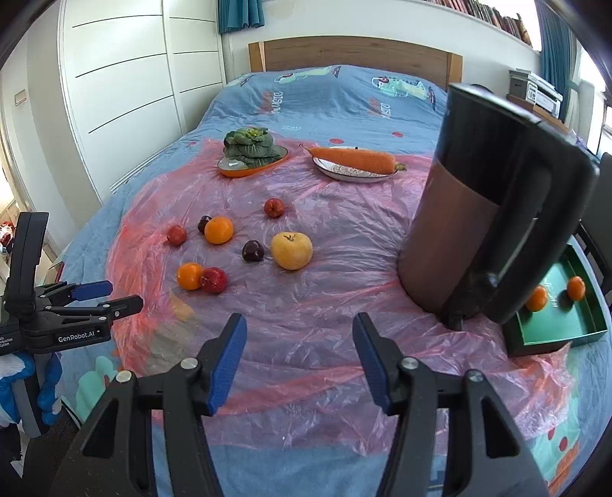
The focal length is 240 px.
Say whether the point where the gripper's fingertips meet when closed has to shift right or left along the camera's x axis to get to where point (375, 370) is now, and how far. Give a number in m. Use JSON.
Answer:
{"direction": "right", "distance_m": 0.028}

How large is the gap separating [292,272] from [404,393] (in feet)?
0.77

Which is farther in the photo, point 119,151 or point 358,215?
point 119,151

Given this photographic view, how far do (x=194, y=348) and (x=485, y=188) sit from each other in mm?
313

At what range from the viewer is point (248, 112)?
1.00m

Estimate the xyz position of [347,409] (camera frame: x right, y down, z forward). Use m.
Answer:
(0.043, 0.134, 0.173)

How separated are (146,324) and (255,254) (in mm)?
174

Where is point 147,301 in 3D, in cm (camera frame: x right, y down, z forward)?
(-20.5, 6.1, 26.7)

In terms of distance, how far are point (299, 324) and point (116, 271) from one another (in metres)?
0.31

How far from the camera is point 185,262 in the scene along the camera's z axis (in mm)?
318

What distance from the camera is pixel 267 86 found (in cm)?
101.3

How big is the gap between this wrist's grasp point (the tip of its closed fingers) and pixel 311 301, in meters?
0.13

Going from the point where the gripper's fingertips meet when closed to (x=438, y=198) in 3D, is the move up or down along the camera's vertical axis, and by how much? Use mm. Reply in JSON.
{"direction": "up", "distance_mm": 91}

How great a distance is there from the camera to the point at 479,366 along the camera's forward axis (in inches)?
6.81

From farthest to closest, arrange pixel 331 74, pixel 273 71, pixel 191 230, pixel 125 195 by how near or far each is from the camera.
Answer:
pixel 273 71, pixel 331 74, pixel 125 195, pixel 191 230

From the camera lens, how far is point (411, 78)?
0.97 meters

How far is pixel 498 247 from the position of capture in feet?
0.47

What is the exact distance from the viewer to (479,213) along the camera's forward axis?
5.88 inches

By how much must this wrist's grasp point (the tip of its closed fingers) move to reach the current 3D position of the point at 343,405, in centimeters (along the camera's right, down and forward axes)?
(3.8, 9.5, 4.6)

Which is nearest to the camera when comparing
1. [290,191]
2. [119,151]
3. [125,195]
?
[290,191]

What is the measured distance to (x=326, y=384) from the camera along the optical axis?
193 millimetres

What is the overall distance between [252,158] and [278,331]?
399 mm

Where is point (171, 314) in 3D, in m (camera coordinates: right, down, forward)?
(-0.158, 0.072, 0.256)

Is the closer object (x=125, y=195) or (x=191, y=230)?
(x=191, y=230)

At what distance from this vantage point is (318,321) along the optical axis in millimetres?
240

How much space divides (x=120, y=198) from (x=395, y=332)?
719mm

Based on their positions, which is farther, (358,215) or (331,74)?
(331,74)
